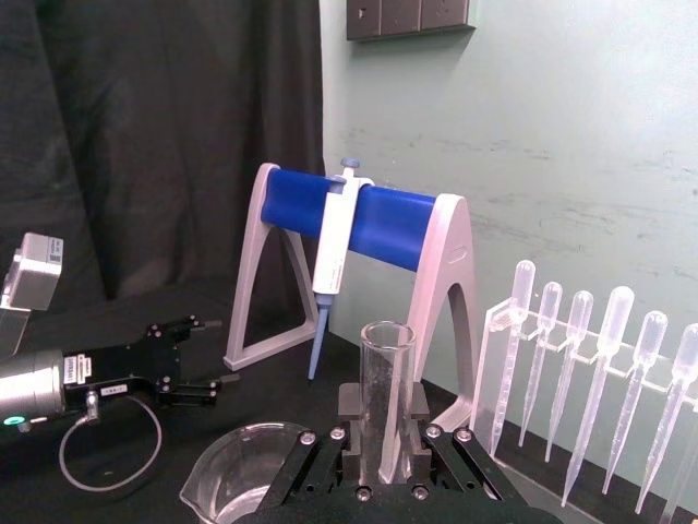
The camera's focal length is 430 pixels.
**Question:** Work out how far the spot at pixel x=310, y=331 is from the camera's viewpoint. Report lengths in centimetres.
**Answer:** ~69.5 centimeters

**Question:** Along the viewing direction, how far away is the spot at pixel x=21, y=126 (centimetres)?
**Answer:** ~63.0 centimeters

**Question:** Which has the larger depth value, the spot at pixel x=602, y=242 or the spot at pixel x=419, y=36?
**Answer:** the spot at pixel x=419, y=36

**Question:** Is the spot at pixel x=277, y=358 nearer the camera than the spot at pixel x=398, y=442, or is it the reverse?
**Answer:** the spot at pixel x=398, y=442

